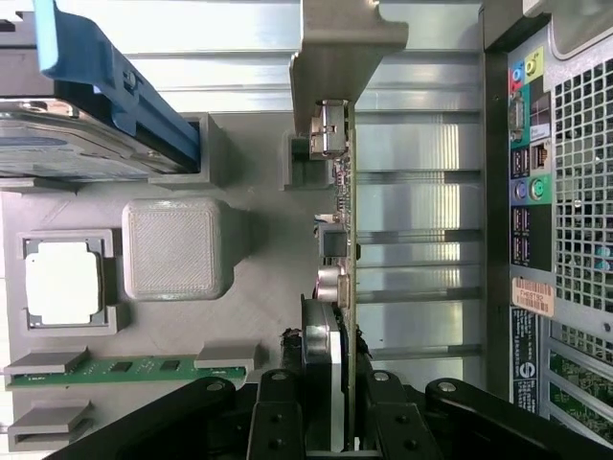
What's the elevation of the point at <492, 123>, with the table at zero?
About 1.8 cm
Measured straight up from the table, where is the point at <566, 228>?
About 6.5 cm
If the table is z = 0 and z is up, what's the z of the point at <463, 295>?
About 0.0 cm
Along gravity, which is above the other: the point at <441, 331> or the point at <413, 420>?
The point at <413, 420>
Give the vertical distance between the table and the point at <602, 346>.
About 8.3 cm
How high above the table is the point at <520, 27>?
About 4.5 cm
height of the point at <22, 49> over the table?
About 15.0 cm
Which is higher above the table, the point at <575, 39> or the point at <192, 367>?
The point at <575, 39>
